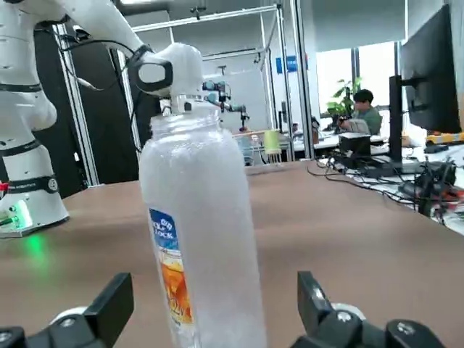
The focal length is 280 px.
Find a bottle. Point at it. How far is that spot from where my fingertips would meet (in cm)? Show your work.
Where the fingertips would meet: at (217, 273), depth ≈ 15.6 cm
Bottle: at (193, 183), depth ≈ 20.3 cm
Ahead = object depth - fingertip depth = 20.3 - 15.6 = 4.7 cm
Right of the fingertips ≈ -2.0 cm
Down from the fingertips ≈ -4.9 cm
Distance = √(ahead² + right² + down²) = √(4.7² + (-2.0)² + (-4.9)²) = 7.1 cm
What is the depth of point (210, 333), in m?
0.224
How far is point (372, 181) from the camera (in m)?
0.875
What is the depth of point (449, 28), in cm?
67.7
